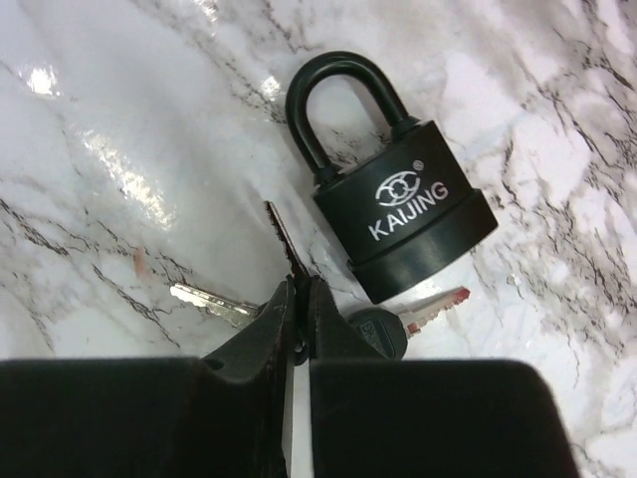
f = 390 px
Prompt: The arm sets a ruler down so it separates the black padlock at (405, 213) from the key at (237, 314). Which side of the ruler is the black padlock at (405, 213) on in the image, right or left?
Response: right

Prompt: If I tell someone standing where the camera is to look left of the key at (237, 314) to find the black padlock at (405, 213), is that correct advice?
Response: no

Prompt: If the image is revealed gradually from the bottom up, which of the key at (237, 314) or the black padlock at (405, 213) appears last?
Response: the black padlock

